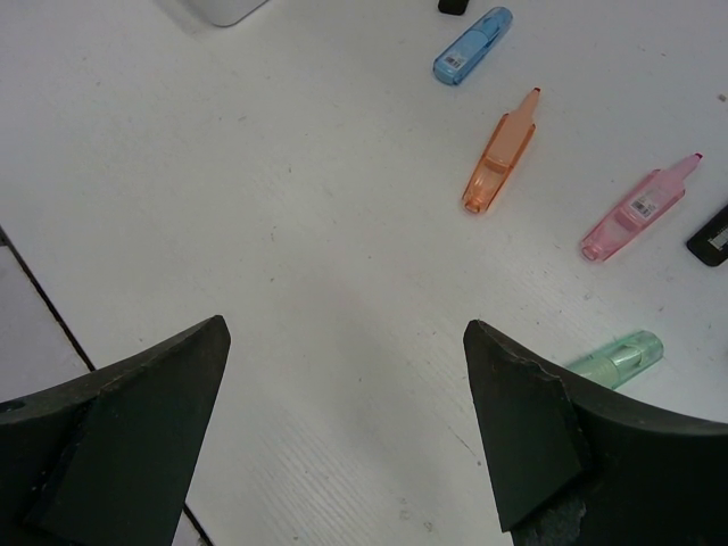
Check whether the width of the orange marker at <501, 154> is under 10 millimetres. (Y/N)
N
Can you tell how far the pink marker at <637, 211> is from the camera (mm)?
Roughly 301 millimetres.
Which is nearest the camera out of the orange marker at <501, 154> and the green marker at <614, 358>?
It's the green marker.
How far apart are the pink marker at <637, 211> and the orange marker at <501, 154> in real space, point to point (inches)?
My estimate is 3.9 inches.
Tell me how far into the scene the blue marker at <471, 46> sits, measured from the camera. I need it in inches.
It's roughly 13.9 inches from the lens.
